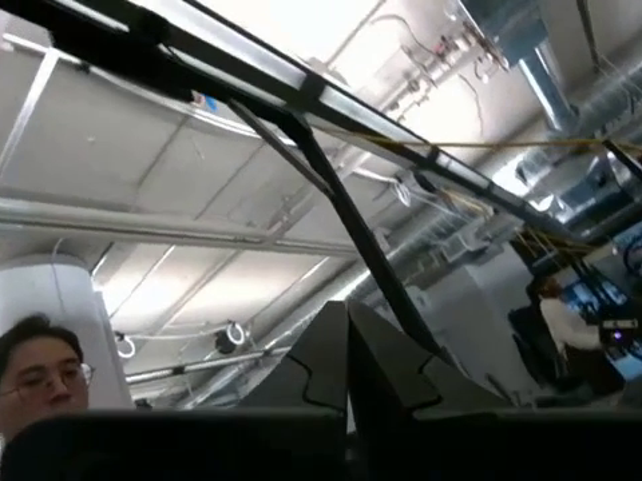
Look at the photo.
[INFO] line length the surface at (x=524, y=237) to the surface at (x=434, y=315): 1.61 m
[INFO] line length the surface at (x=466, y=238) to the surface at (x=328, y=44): 3.74 m
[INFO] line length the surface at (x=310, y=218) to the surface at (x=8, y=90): 2.77 m
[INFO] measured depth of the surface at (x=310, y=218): 4.42 m
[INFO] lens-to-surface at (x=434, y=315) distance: 6.14 m
